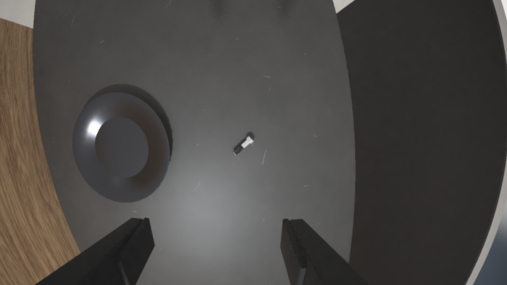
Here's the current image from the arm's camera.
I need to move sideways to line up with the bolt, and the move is 21 mm right.
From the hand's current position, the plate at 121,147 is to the left.
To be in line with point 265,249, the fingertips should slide 64 mm right.
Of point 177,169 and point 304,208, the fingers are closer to point 177,169.
